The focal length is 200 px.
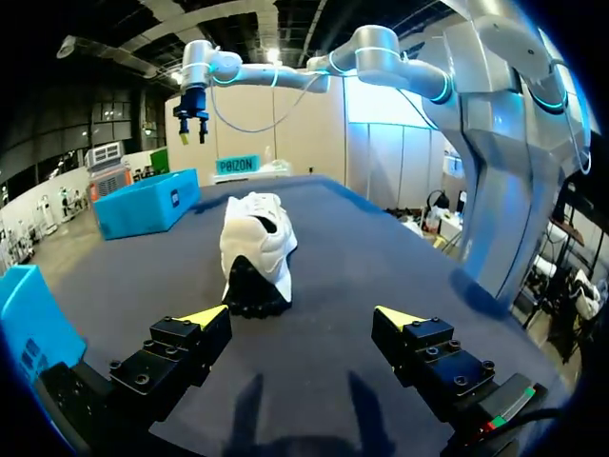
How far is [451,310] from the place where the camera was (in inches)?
8.22

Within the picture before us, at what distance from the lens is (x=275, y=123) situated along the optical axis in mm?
2070

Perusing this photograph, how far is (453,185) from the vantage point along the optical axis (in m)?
2.254

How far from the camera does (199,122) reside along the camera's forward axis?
81.15 inches

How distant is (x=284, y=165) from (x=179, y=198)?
4.762 ft

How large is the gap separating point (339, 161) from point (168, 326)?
7.825ft

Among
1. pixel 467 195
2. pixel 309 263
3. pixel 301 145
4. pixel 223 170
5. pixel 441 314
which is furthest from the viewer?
pixel 301 145

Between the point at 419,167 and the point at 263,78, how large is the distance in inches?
95.52

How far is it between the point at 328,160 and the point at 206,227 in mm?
1999

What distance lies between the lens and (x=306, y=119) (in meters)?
2.030

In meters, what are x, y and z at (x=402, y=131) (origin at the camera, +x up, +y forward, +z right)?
(1.276, 2.079, 1.262)

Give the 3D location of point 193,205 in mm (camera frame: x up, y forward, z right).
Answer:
(110, 706, -430)

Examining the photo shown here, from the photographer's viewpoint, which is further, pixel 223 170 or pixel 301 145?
pixel 301 145

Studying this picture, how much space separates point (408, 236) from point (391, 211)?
2343mm

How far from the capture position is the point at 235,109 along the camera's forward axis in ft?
6.545

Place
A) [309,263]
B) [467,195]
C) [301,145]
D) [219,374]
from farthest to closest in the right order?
1. [301,145]
2. [467,195]
3. [309,263]
4. [219,374]

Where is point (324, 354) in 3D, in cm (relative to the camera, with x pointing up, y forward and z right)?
(-12.7, 18.2, 2.2)

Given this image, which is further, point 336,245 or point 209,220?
point 209,220

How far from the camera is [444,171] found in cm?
239.7

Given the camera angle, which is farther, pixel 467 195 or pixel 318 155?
pixel 318 155

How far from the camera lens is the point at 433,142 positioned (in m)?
2.188

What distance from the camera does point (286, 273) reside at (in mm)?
289

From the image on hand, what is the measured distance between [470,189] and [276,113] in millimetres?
2129
